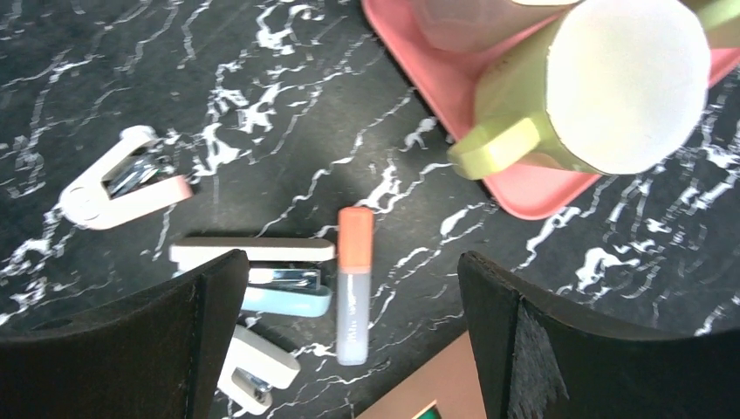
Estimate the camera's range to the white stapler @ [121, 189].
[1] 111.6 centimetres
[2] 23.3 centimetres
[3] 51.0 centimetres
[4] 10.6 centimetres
2
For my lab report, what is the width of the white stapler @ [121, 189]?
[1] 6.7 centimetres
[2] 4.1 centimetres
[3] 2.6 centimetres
2
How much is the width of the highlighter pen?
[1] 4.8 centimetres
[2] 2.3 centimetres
2
